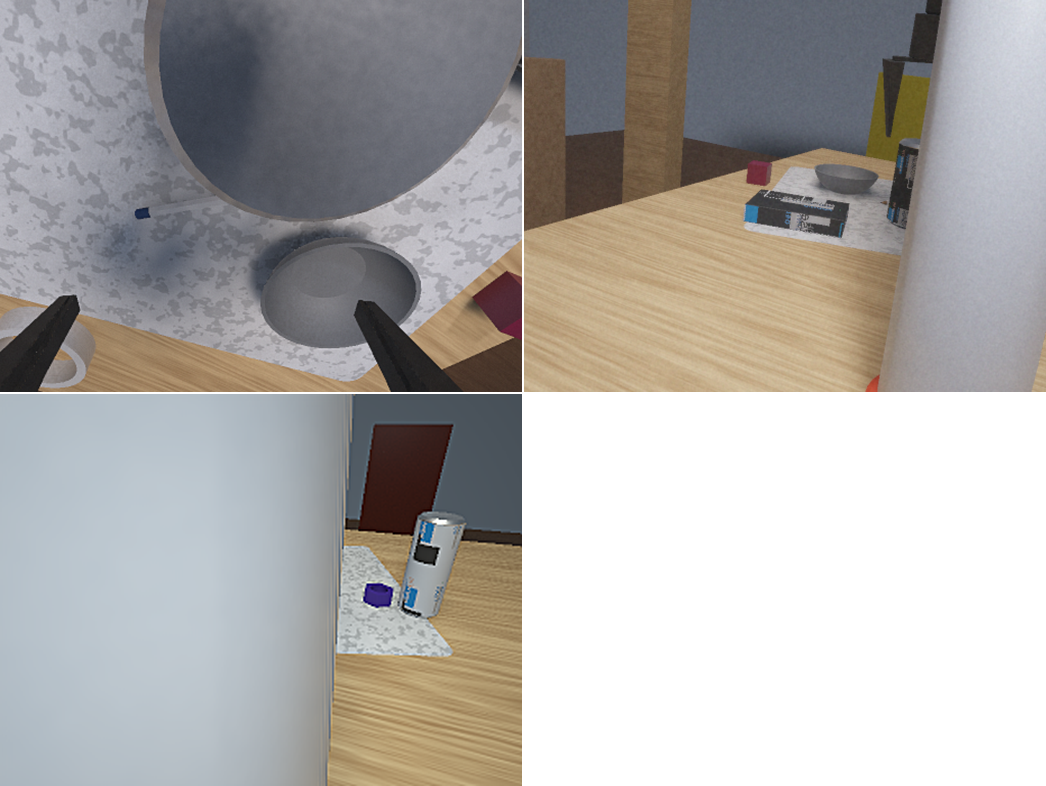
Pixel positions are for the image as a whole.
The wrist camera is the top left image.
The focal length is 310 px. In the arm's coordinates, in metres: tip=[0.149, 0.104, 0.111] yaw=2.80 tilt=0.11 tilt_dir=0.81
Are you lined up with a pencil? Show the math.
Pencil: pixel (177, 207)
Going straight down, the gripper lands at: (228, 167)
Error right in the picture ~ -0.031 m
Error up in the picture ~ -0.026 m
Picture right, in the arm's axes = (cos(yaw), sin(yaw)) = (cos(2.80), sin(2.80)) = (-0.942, 0.335)
Picture up, in the arm's axes = (-sin(yaw), cos(yaw)) = (-0.335, -0.942)
Move = error right * picture right + error up * picture up = -0.031 * (-0.942, 0.335) + (-0.026) * (-0.335, -0.942) = (0.038, 0.014) m
Target = tip + move = (0.149, 0.104) + (0.038, 0.014) = (0.187, 0.118) m
Length of the move = sqrt(0.038**2 + 0.014**2) = 0.040 m
Lined up (within 0.02 m)? 0.040 >= 0.02, so no
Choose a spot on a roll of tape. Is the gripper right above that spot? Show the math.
Roll of tape: pixel (60, 370)
Going straight down, the gripper lands at: (228, 167)
Error right in the picture ~ -0.163 m
Error up in the picture ~ -0.228 m
Picture right, in the arm's axes = (cos(yaw), sin(yaw)) = (cos(2.80), sin(2.80)) = (-0.942, 0.335)
Picture up, in the arm's axes = (-sin(yaw), cos(yaw)) = (-0.335, -0.942)
Move = error right * picture right + error up * picture up = -0.163 * (-0.942, 0.335) + (-0.228) * (-0.335, -0.942) = (0.230, 0.160) m
Target = tip + move = (0.149, 0.104) + (0.230, 0.160) = (0.379, 0.264) m
Length of the move = sqrt(0.230**2 + 0.160**2) = 0.280 m
Lined up (within 0.02 m)? 0.280 >= 0.02, so no
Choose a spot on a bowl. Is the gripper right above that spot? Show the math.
Bowl: pixel (334, 290)
Going straight down, the gripper lands at: (228, 167)
Error right in the picture ~ 0.087 m
Error up in the picture ~ -0.098 m
Picture right, in the arm's axes = (cos(yaw), sin(yaw)) = (cos(2.80), sin(2.80)) = (-0.942, 0.335)
Picture up, in the arm's axes = (-sin(yaw), cos(yaw)) = (-0.335, -0.942)
Move = error right * picture right + error up * picture up = 0.087 * (-0.942, 0.335) + (-0.098) * (-0.335, -0.942) = (-0.049, 0.121) m
Target = tip + move = (0.149, 0.104) + (-0.049, 0.121) = (0.100, 0.225) m
Length of the move = sqrt((-0.049)**2 + 0.121**2) = 0.131 m
Lined up (within 0.02 m)? 0.131 >= 0.02, so no
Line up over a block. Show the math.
Block: pixel (521, 308)
Going straight down, the gripper lands at: (228, 167)
Error right in the picture ~ 0.201 m
Error up in the picture ~ -0.081 m
Picture right, in the arm's axes = (cos(yaw), sin(yaw)) = (cos(2.80), sin(2.80)) = (-0.942, 0.335)
Picture up, in the arm's axes = (-sin(yaw), cos(yaw)) = (-0.335, -0.942)
Move = error right * picture right + error up * picture up = 0.201 * (-0.942, 0.335) + (-0.081) * (-0.335, -0.942) = (-0.162, 0.144) m
Target = tip + move = (0.149, 0.104) + (-0.162, 0.144) = (-0.013, 0.248) m
Length of the move = sqrt((-0.162)**2 + 0.144**2) = 0.217 m
Lined up already (within 0.02 m)? 0.217 >= 0.02, so no
